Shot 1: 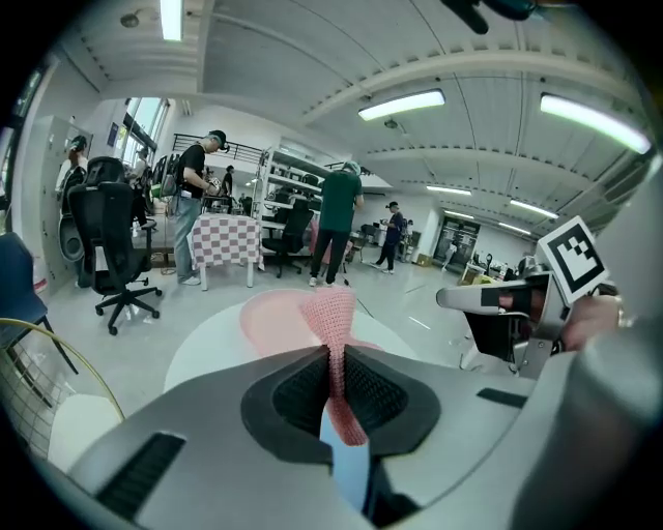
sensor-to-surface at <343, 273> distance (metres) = 2.87
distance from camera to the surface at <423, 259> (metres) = 5.49
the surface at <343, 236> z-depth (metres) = 1.82
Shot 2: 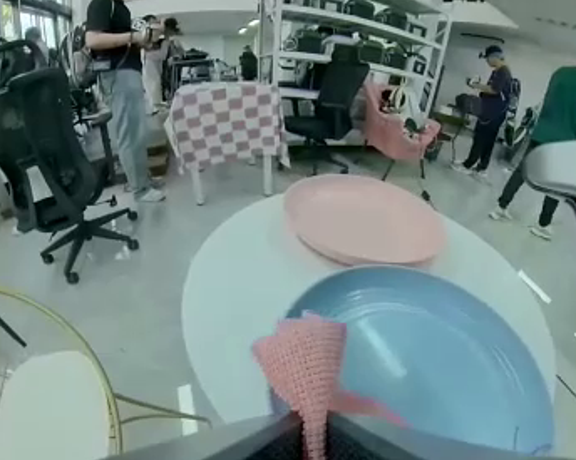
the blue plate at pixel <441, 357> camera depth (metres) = 0.20
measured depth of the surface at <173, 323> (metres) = 1.05
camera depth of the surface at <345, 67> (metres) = 2.10
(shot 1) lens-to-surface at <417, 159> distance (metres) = 2.89
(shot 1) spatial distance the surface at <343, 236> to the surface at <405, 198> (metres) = 5.10
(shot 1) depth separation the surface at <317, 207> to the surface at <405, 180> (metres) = 1.54
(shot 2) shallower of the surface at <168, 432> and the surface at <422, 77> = surface at <168, 432>
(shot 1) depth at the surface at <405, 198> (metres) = 5.49
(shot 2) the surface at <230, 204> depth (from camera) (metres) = 1.85
